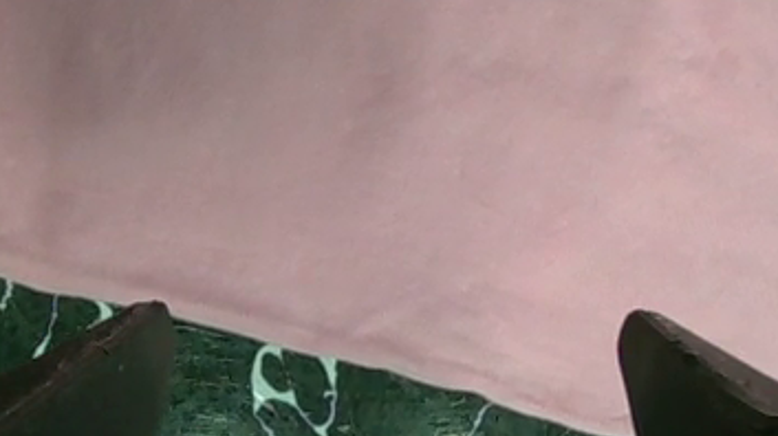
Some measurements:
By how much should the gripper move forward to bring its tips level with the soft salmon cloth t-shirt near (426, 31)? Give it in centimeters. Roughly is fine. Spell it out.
Eight centimetres.

